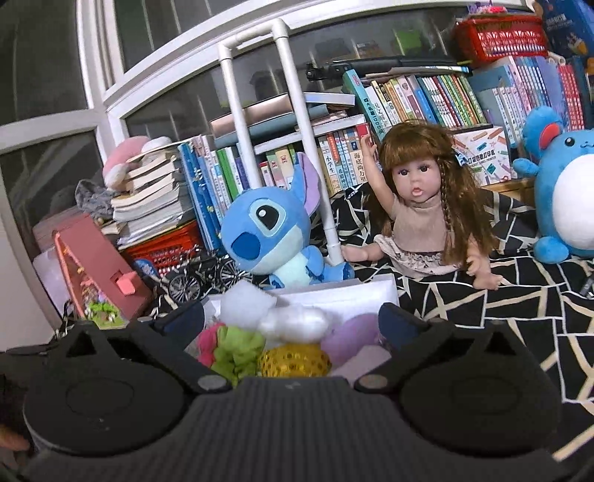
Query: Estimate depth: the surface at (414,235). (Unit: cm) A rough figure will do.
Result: About 37 cm.
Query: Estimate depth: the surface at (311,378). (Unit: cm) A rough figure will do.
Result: About 6 cm.
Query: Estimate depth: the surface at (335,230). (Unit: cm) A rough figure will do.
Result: About 47 cm.
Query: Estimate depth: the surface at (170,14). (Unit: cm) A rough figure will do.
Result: About 62 cm.
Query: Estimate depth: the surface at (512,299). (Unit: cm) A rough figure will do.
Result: About 26 cm.
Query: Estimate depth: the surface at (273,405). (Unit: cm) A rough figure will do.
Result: About 5 cm.
